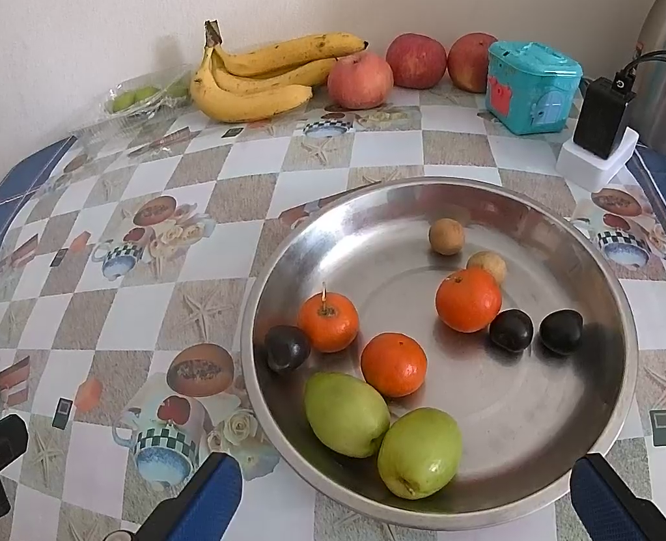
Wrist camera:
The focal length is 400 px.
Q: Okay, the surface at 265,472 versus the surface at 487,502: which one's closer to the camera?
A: The surface at 487,502.
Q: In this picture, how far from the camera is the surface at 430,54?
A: 416mm.
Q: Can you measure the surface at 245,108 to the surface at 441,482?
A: 430mm.
